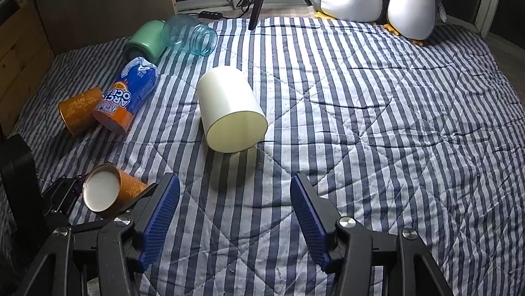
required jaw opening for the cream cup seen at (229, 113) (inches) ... 2.8
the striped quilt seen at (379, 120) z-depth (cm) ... 28.5
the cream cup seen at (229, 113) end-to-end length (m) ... 0.119
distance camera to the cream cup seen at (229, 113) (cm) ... 24.6
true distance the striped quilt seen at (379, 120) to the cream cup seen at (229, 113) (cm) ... 22.4
